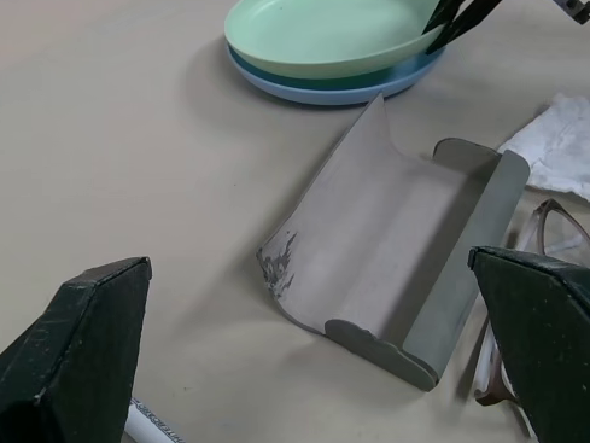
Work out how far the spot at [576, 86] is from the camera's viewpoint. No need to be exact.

357 millimeters.

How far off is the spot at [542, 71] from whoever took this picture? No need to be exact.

369 millimeters.

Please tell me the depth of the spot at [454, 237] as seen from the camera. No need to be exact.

266 millimeters.

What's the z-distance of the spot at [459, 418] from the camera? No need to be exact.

212 millimeters.

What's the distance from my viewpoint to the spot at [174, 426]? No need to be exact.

208 millimeters.

